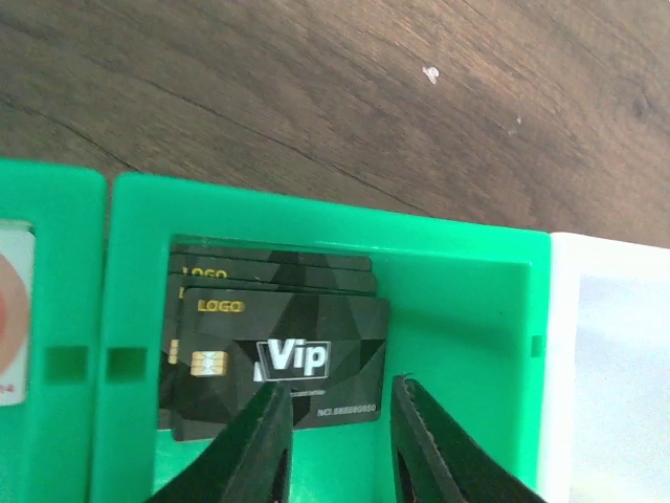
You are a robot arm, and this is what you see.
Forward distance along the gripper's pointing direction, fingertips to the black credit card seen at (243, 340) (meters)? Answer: 0.052 meters.
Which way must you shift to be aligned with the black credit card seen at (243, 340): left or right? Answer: Left.
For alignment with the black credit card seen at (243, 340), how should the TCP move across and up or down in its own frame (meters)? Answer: 0.036 meters to the left, 0.020 meters down.
